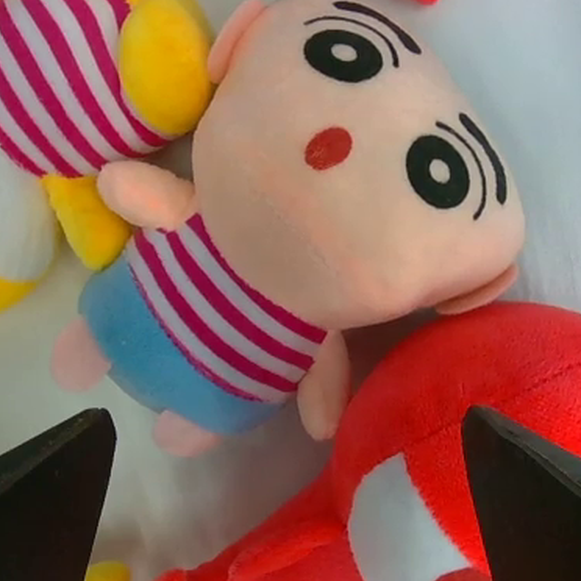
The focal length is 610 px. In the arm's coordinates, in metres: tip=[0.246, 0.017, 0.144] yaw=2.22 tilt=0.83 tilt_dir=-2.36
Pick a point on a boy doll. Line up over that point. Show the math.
Boy doll: pixel (352, 175)
Where the gripper would land: (317, 388)
Offset right in the image ≈ 0.014 m
Offset up in the image ≈ 0.067 m
Image right, in the arm's axes = (cos(yaw), sin(yaw)) = (cos(2.22), sin(2.22)) = (-0.605, 0.797)
Image up, in the arm's axes = (-sin(yaw), cos(yaw)) = (-0.797, -0.605)
Move = offset right × image right + offset up × image up = 0.014 × (-0.605, 0.797) + 0.067 × (-0.797, -0.605) = (-0.062, -0.029) m
Target = tip + move = (0.246, 0.017) + (-0.062, -0.029) = (0.184, -0.012) m
Distance to move = √((-0.062)² + (-0.029)²) = 0.068 m
Lined up already (within 0.02 m)? 0.068 ≥ 0.02, so no
